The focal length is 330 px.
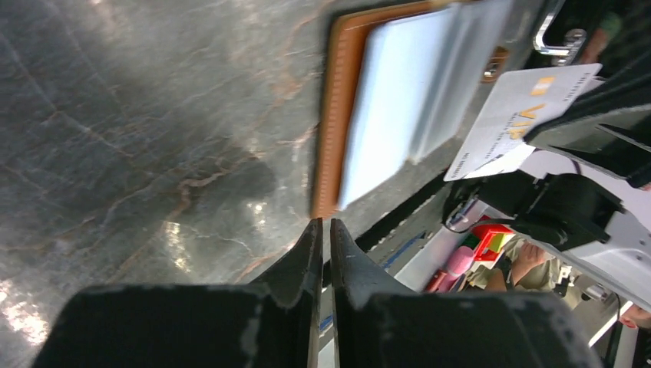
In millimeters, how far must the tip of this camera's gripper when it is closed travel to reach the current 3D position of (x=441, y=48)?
104

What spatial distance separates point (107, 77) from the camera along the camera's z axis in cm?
7.2

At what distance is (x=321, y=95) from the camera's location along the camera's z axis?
12.9 centimetres

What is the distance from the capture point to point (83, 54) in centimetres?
6.7

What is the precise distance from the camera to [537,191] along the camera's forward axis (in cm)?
41.2

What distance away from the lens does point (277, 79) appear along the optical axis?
10.9 cm

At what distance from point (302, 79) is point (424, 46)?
68 millimetres

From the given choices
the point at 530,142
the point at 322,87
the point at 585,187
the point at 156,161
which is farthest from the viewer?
the point at 585,187

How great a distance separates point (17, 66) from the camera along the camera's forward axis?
2.39 inches

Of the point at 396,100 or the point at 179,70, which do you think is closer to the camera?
the point at 179,70

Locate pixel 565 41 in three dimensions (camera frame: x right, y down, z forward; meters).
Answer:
(0.218, -0.135, 0.306)

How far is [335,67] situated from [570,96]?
0.136 metres

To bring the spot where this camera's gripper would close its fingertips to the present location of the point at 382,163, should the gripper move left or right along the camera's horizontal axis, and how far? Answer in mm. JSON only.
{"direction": "right", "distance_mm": 31}

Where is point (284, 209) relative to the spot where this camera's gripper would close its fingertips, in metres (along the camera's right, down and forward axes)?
(-0.019, -0.007, 0.004)

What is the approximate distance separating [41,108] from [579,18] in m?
0.386

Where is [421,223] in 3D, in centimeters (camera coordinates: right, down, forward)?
(9.9, 4.2, 36.7)

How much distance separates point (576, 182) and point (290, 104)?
1.345 ft

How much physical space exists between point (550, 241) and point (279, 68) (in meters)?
0.412

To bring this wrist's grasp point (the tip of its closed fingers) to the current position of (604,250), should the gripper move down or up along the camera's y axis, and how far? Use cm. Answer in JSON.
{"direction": "down", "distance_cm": 5.4}

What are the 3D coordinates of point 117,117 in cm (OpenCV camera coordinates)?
(-5.1, -1.6, 7.8)

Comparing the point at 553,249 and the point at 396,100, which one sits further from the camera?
the point at 553,249

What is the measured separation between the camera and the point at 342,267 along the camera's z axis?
0.091 meters

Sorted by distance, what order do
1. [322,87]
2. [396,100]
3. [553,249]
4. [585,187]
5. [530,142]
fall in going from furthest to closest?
[553,249] → [585,187] → [530,142] → [396,100] → [322,87]

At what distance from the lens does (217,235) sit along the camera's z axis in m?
0.128

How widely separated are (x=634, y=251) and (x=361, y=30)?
420 millimetres

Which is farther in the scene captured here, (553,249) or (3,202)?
(553,249)

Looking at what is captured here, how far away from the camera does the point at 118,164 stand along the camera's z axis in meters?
0.084
